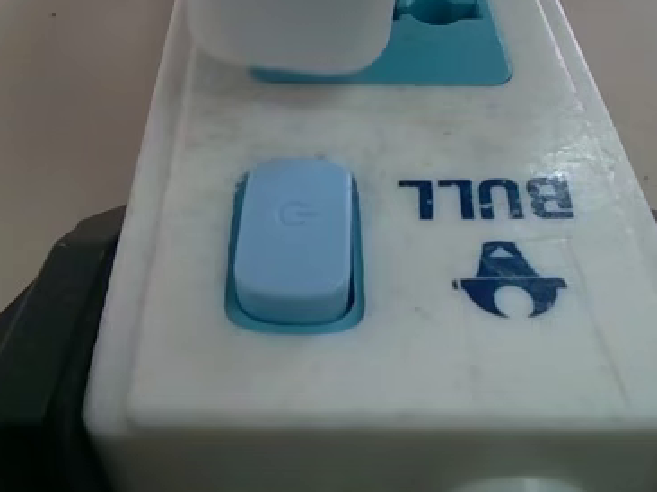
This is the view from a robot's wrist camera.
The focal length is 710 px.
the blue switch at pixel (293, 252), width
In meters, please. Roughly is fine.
Just about 0.01 m.

